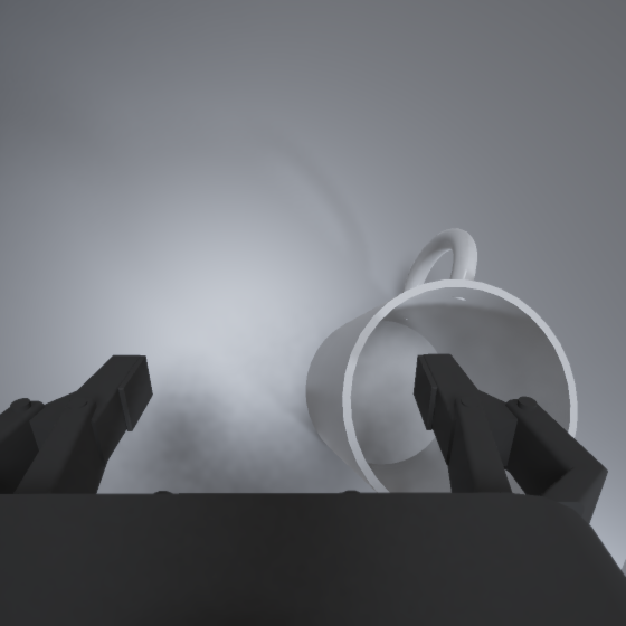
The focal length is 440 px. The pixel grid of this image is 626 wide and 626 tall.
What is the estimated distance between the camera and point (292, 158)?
0.283 meters

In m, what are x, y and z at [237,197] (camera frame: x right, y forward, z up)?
(-0.047, 0.274, 0.072)

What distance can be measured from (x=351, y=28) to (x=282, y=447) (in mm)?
281

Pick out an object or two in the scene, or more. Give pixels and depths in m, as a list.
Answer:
- mug (388, 360): 0.269 m

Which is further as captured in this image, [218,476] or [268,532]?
[218,476]

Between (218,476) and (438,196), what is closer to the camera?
(218,476)

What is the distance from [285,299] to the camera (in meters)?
0.270

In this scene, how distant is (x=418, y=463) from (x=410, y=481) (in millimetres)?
31

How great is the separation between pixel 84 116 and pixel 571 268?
329mm

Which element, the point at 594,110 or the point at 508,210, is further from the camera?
the point at 594,110

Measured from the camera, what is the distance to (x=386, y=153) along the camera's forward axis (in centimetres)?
29.2

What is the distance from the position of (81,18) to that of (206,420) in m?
0.262

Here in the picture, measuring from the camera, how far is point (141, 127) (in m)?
0.272

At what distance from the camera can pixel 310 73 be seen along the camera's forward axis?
0.293m

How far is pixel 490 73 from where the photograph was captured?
31.2cm

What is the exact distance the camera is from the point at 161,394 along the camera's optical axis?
0.252 metres

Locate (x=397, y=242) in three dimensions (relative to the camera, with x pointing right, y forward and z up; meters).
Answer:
(0.055, 0.285, 0.046)

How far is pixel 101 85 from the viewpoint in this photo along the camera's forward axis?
0.272 m
